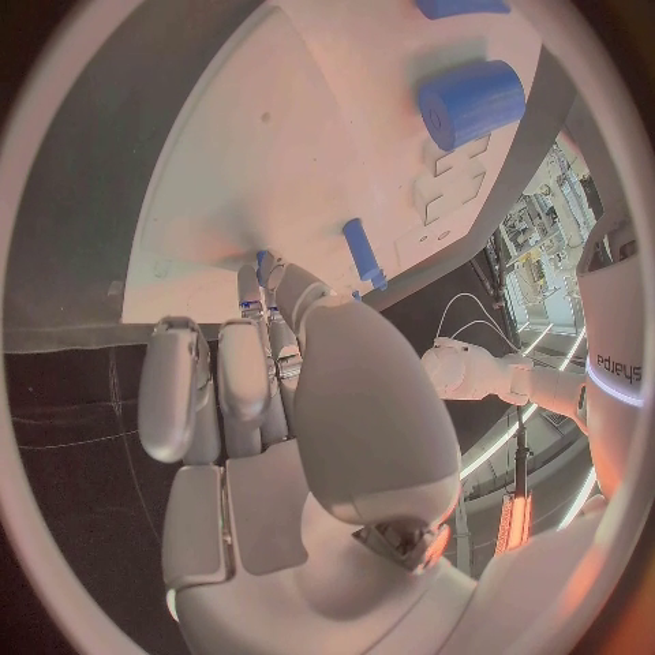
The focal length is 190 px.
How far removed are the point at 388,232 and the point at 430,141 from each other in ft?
0.334

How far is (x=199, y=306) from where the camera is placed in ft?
0.580

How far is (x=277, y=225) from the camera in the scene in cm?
12.8

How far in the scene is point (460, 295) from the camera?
25.20 inches

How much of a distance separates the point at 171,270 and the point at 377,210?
18.1cm

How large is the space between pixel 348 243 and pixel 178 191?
11.9cm

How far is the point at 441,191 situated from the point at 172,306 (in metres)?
0.267

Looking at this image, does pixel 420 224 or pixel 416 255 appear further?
pixel 416 255

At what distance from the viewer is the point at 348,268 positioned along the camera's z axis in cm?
24.1

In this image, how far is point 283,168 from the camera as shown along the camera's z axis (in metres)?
0.089

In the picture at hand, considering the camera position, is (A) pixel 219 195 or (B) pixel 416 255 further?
(B) pixel 416 255

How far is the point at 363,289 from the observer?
35.4 centimetres

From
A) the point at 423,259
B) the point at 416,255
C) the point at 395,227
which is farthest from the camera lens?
the point at 423,259

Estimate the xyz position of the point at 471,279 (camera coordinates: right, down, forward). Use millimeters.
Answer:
(638, -162, 620)

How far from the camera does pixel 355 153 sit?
0.309 ft

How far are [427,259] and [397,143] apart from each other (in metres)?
0.327

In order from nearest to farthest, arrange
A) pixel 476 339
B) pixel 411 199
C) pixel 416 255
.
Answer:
pixel 411 199, pixel 416 255, pixel 476 339

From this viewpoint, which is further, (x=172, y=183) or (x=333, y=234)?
(x=333, y=234)

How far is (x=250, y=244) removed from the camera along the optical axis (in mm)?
134

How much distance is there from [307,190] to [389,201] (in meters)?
0.082

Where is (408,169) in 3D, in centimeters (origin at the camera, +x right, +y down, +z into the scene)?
(7.0, -10.0, 11.7)

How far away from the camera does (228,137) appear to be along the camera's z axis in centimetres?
6.1

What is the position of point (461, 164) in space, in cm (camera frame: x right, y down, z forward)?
(11.3, -10.4, 10.0)
